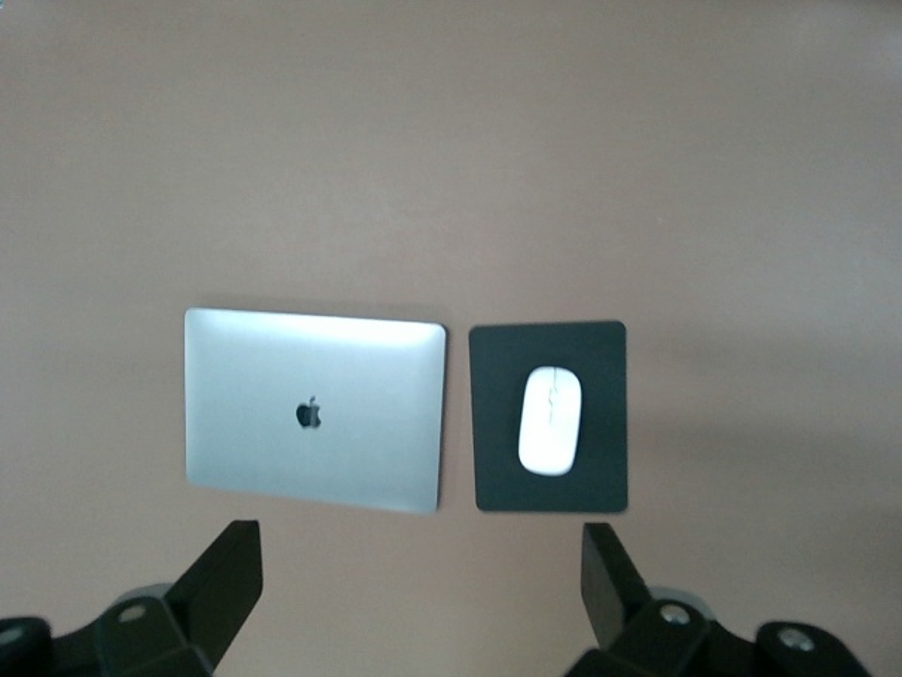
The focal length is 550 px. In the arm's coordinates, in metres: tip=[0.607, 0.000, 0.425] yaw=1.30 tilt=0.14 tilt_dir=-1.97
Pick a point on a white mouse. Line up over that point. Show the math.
White mouse: at (553, 398)
Going straight down, the gripper lands at: (502, 373)
Error right in the picture ≈ 0.054 m
Error up in the picture ≈ -0.025 m
Picture right, in the arm's axes = (cos(yaw), sin(yaw)) = (cos(1.30), sin(1.30)) = (0.267, 0.964)
Picture up, in the arm's axes = (-sin(yaw), cos(yaw)) = (-0.964, 0.267)
Move = error right × picture right + error up × picture up = 0.054 × (0.267, 0.964) + (-0.025) × (-0.964, 0.267) = (0.039, 0.045) m
Goal = tip + move = (0.607, 0.000) + (0.039, 0.045) = (0.646, 0.045) m
Length of the move = √(0.039² + 0.045²) = 0.060 m
Lined up before the move (within 0.02 m)? 0.060 ≥ 0.02, so no
